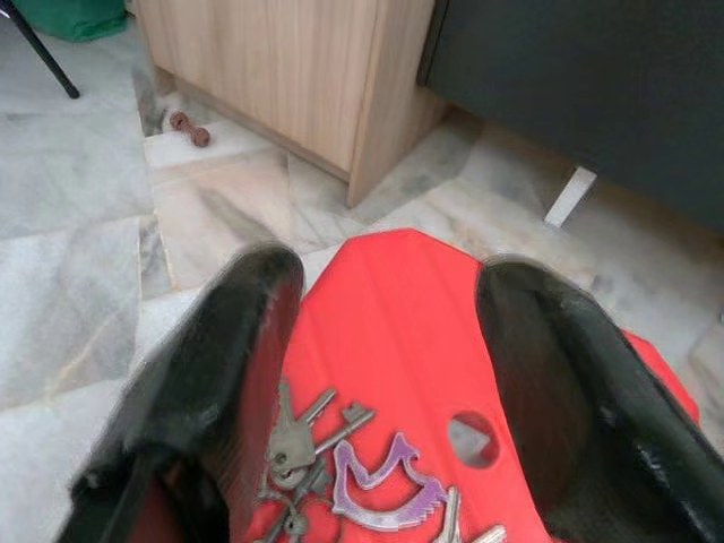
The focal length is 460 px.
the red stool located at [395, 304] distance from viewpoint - 0.30 m
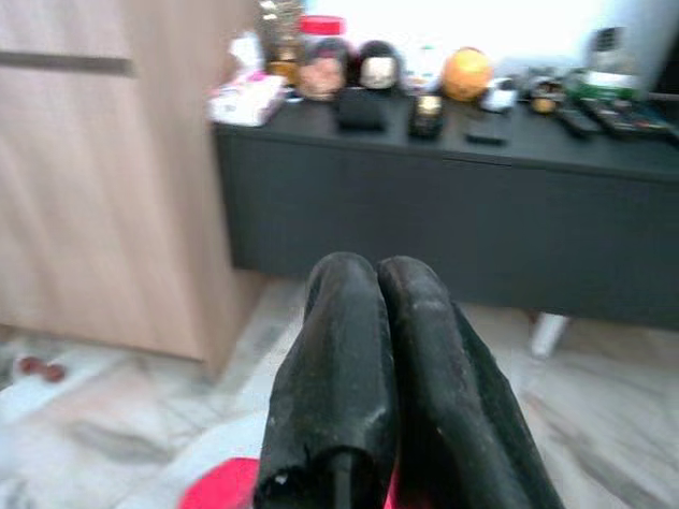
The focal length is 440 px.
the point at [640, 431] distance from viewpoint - 0.92 m
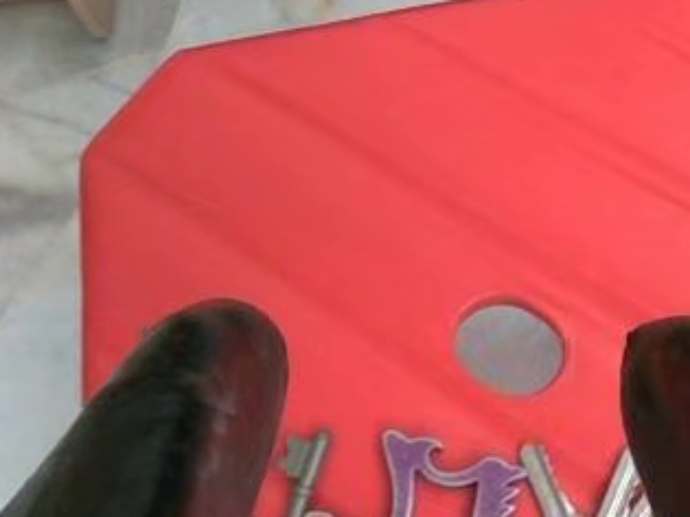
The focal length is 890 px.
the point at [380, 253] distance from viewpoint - 0.28 m
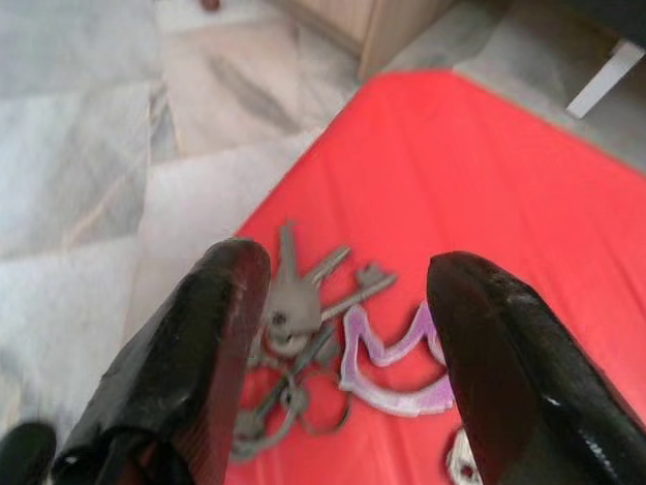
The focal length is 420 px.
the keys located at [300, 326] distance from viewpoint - 0.18 m
